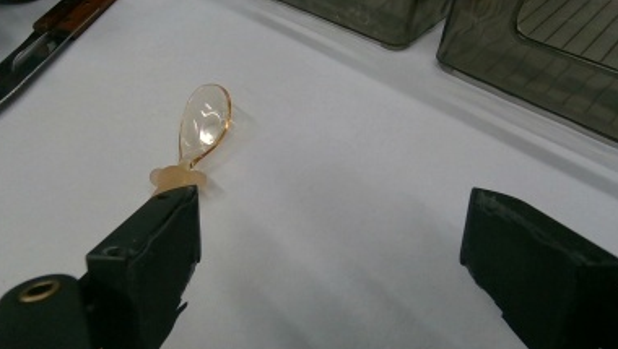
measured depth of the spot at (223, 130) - 18.1 centimeters
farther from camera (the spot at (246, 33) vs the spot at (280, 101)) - the spot at (246, 33)
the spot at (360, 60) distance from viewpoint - 21.7 centimeters
